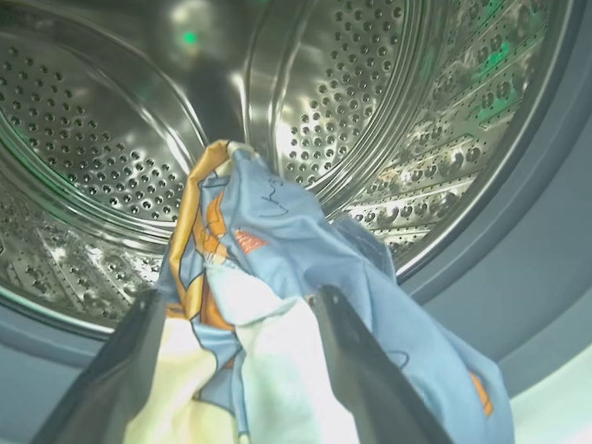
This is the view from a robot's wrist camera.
[request] What is the depth value of the point at [376, 63] (metres)? A rough figure will do.
[reply] 0.43
[request] What is the depth value of the point at [350, 66] (metres)? A rough figure will do.
[reply] 0.43
[request] What is the depth value of the point at [588, 441] (metres)? A rough figure will do.
[reply] 0.16
[request] What is the depth value of the point at [364, 21] (metres)? A rough figure will do.
[reply] 0.41
